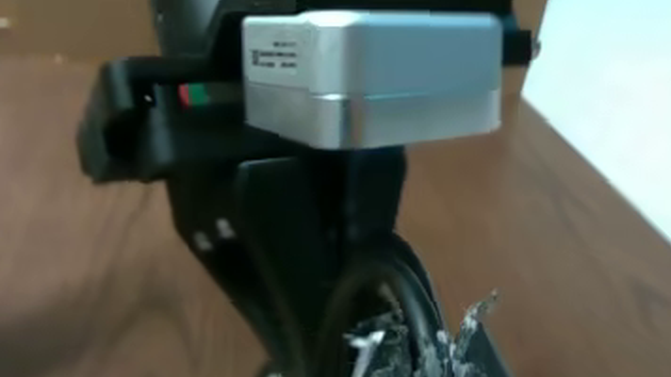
The estimated depth of the surface at (129, 115) from the camera is 15.3 cm.
Of the surface at (464, 253) and the surface at (587, 159), the shallower in depth is the surface at (464, 253).
The surface at (115, 123) has a depth from the camera of 15.5 cm.
